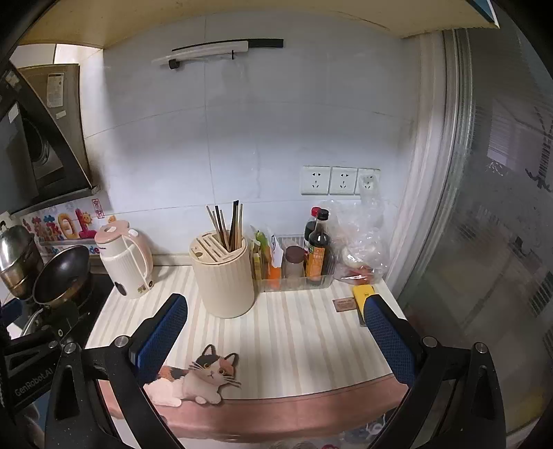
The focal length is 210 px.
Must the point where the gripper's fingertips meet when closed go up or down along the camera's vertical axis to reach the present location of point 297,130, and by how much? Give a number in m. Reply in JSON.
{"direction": "up", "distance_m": 0.298}

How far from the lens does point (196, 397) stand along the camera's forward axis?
1.049 feet

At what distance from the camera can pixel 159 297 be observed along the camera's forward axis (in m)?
0.55

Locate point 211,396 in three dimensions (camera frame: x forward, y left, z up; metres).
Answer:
(0.327, 0.131, -0.332)

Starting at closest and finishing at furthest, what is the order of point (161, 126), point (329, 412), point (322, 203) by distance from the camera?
point (329, 412)
point (161, 126)
point (322, 203)

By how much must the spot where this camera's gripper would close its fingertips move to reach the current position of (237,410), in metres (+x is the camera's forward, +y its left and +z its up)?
(0.177, 0.076, -0.311)

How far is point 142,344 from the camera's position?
0.207ft

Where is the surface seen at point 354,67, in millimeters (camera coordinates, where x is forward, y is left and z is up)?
(383, -197, 419)

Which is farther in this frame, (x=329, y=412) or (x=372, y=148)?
(x=372, y=148)

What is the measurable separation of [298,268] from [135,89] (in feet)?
2.17

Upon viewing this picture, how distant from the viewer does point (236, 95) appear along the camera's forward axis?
41.8cm

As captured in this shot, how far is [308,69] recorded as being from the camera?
389 millimetres

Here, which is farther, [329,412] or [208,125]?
[208,125]

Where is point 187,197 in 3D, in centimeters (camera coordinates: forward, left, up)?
(56.1, 25.0, 10.4)

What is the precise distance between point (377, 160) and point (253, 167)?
0.36m

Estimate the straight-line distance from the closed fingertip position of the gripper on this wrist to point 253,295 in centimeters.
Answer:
44.1

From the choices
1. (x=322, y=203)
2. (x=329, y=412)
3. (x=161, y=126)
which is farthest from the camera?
(x=322, y=203)

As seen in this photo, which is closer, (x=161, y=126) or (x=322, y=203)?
(x=161, y=126)

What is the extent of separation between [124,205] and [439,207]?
0.93m

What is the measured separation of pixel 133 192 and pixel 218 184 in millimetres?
274

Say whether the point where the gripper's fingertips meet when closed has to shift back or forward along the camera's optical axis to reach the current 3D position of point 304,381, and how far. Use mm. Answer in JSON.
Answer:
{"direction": "forward", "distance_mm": 236}

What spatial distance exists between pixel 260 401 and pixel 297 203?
0.51m

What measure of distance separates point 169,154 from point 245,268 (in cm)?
35.8

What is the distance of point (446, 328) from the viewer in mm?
421

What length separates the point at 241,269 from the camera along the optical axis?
0.45 metres

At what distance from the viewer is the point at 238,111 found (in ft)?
1.46

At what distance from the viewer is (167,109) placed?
412mm
